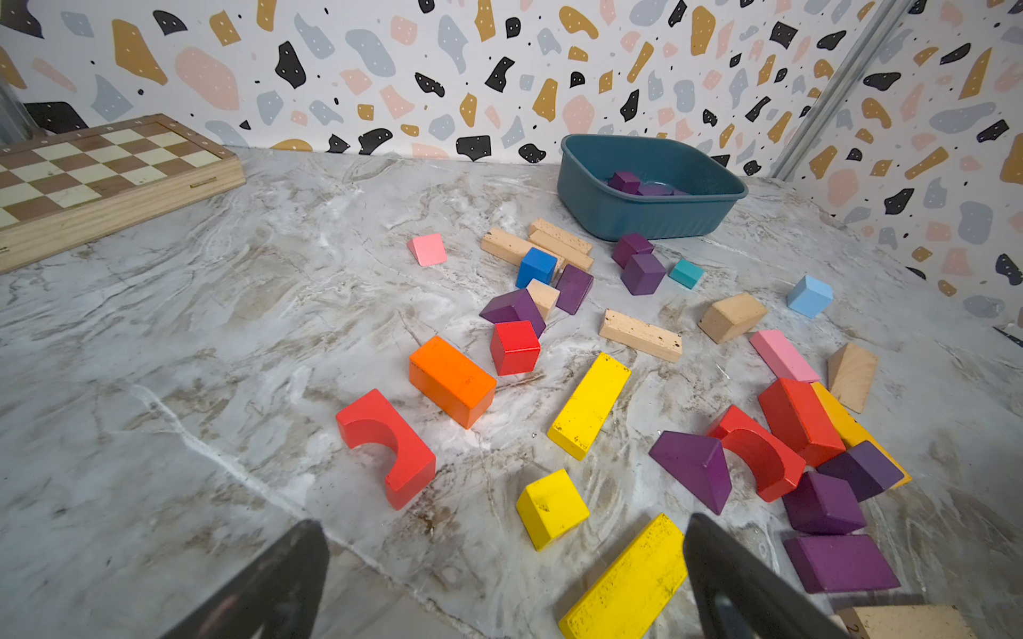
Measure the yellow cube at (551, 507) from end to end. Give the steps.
Real span: about 3.6 cm
Endpoints: (523, 524), (578, 492)
Apparent span = sqrt((578 - 523)^2 + (524 - 492)^2) = 64 px
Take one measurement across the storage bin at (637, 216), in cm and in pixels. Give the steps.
Real span: about 23.1 cm
Endpoints: (557, 188), (740, 199)
Apparent span = sqrt((740 - 557)^2 + (199 - 188)^2) = 183 px
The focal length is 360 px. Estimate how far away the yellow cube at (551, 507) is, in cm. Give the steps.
Distance from the camera = focal length * real span / apparent span = 360 * 3.6 / 64 = 20.2 cm
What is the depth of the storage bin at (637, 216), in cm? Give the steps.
Distance from the camera = focal length * real span / apparent span = 360 * 23.1 / 183 = 45.4 cm
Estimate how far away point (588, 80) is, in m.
0.55
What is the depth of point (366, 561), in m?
0.19
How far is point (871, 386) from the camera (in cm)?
36.3
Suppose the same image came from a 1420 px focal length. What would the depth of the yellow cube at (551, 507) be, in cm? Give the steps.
Distance from the camera = focal length * real span / apparent span = 1420 * 3.6 / 64 = 79.9 cm
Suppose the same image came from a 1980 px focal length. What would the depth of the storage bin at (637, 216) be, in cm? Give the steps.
Distance from the camera = focal length * real span / apparent span = 1980 * 23.1 / 183 = 249.9 cm
